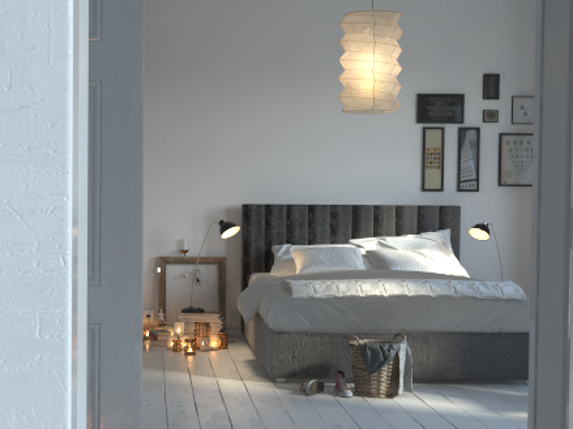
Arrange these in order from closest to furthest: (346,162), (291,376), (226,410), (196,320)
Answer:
(226,410) → (291,376) → (196,320) → (346,162)

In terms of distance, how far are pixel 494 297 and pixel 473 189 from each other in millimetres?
2295

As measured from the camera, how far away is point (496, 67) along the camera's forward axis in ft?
30.5

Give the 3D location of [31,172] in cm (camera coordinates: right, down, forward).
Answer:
(-8, -1, 38)

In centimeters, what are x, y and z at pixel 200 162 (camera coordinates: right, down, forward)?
(-68, -41, 905)

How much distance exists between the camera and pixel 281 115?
359 inches

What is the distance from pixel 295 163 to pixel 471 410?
331cm

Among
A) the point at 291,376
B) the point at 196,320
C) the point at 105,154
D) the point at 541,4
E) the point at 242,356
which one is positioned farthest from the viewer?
the point at 196,320

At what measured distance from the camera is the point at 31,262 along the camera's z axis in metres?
0.38

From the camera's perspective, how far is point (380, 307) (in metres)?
7.00

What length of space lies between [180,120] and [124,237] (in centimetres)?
572

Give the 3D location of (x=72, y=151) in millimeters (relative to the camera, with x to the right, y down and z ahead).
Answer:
(-72, -21, 383)

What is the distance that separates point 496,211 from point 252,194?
1920 millimetres

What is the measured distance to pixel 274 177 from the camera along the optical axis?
9.13 meters

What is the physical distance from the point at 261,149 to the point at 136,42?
18.9ft

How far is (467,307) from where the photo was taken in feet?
23.2

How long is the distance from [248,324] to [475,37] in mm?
2898

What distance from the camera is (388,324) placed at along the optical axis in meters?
7.00

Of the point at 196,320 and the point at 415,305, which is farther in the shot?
the point at 196,320

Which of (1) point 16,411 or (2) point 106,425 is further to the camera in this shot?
(2) point 106,425

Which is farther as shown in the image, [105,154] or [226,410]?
[226,410]

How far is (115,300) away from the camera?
3375 mm

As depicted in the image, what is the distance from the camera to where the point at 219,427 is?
5.65 meters
